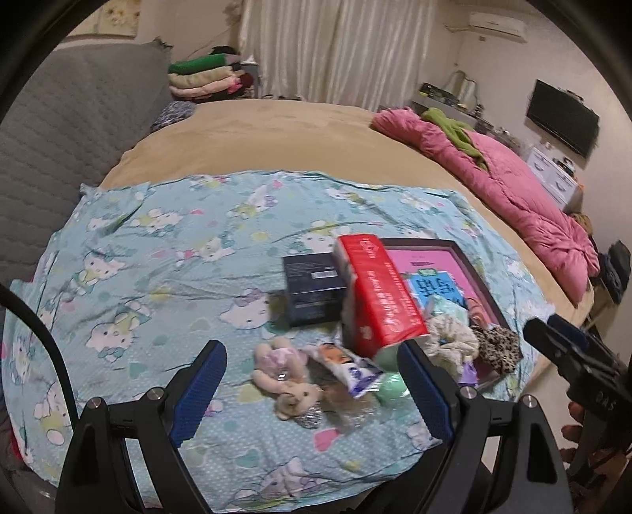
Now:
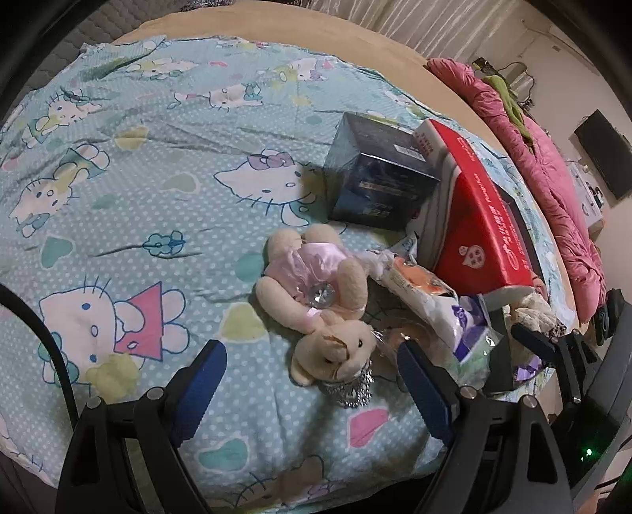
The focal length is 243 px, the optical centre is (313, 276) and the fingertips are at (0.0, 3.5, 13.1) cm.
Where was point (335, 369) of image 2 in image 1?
[294, 408]
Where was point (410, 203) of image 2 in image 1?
[334, 304]
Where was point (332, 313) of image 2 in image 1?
[290, 381]
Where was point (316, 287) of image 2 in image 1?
[280, 371]
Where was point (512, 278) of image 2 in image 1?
[394, 338]
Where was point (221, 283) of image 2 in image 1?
[235, 376]
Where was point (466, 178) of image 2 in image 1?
[361, 280]
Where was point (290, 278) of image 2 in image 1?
[268, 368]
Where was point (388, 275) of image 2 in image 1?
[319, 356]
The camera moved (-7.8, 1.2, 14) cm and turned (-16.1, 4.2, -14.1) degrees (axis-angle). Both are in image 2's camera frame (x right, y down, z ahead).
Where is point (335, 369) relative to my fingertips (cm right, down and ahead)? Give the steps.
In image 1: (294, 408)
Lens distortion: too large to triangulate
Estimated depth ~ 13.1 cm
Right of the camera ~ 1.2 cm
Down from the camera ~ 5.3 cm
From the fingertips = (right, down, depth) - fingertips = (1.2, 5.3, 13.1) - (0.0, 3.5, 13.1) = (1.2, 1.8, 0.0) cm
Between the fingers? maybe
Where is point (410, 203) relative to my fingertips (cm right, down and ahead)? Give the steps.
In image 1: (334, 304)
Lens distortion: too large to triangulate
Estimated depth ~ 19.1 cm
Right of the camera ~ 8.3 cm
Down from the camera ~ -6.2 cm
From the fingertips = (right, down, depth) - fingertips = (8.3, -6.2, 19.1) - (0.0, 3.5, 13.1) = (8.3, -9.7, 6.0) cm
Between the fingers? no
